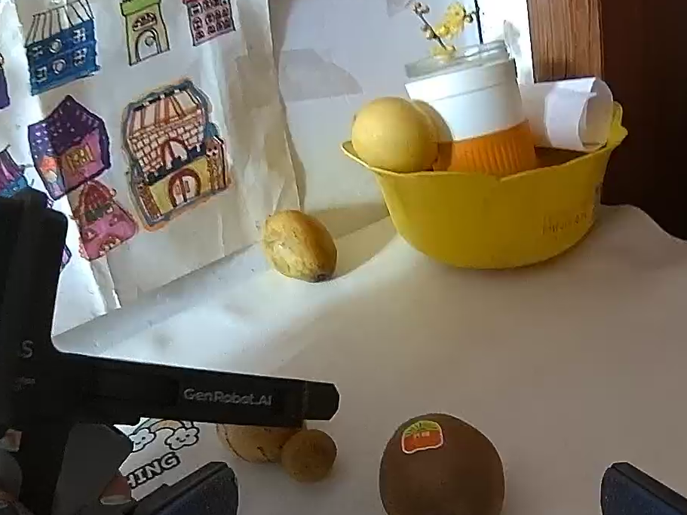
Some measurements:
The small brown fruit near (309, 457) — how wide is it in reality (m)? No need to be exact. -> 0.03
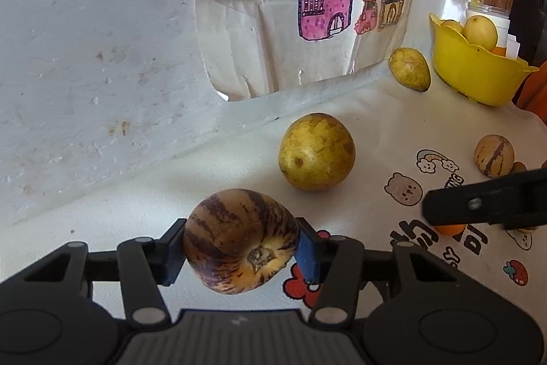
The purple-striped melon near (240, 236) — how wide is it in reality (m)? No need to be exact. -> 0.05
